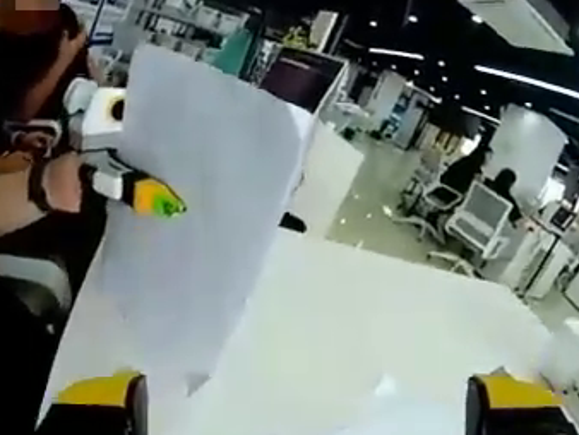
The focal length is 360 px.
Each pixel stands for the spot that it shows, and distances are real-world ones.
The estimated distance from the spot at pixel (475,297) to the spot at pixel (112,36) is 425 cm.
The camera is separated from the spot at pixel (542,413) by 7 cm.
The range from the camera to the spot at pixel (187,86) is 26 cm.
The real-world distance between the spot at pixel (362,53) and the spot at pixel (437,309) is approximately 546 cm.
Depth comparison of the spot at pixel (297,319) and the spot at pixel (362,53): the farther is the spot at pixel (362,53).
